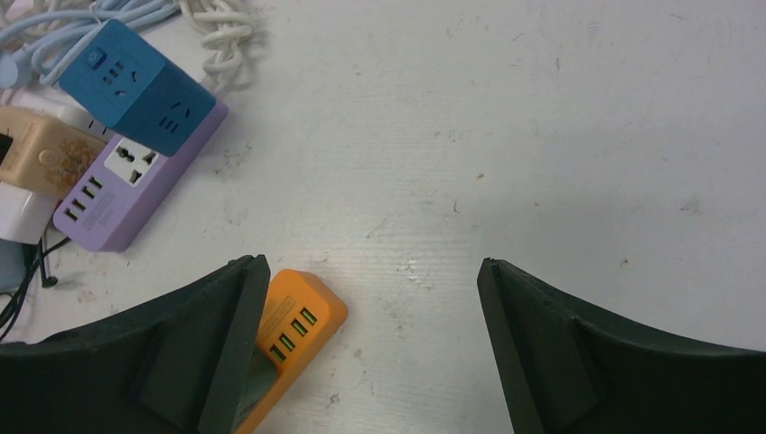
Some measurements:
If the purple power strip located at x=102, y=221 were knocked directly away from the orange socket strip located at x=304, y=311, would it slide toward the left or right edge of the picture?
Options: right | left
left
If this image were shown on a transparent display and viewed from its back, is the orange socket strip located at x=304, y=311 to the left or right of the purple power strip located at x=102, y=221?
Options: right | left
left
